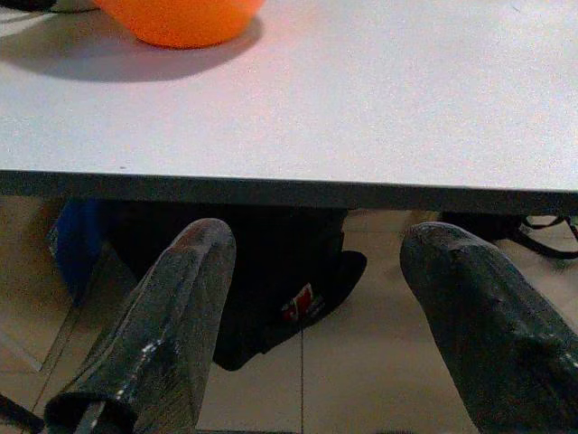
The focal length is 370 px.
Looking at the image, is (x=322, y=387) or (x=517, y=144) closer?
(x=517, y=144)

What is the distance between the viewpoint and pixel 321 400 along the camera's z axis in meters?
0.76

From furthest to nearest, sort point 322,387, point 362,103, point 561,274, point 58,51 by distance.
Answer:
point 561,274, point 322,387, point 58,51, point 362,103

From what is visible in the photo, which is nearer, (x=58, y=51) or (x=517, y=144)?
(x=517, y=144)

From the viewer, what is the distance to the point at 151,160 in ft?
0.61

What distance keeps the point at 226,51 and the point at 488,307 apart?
258mm

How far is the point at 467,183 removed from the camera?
176 millimetres

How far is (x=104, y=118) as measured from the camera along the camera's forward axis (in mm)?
213

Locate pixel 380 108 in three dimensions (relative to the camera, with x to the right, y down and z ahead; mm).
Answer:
(56, -63, 220)

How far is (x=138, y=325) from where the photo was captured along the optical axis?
2.37 inches

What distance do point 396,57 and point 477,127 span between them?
0.297 ft

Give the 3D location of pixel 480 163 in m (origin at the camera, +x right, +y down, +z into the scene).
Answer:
(0.098, -0.026, 0.187)

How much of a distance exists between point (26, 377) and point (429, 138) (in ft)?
3.15

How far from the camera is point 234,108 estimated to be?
8.64 inches

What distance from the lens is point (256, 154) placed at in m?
0.19

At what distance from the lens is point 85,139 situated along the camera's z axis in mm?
199

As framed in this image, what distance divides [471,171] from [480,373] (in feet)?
0.44
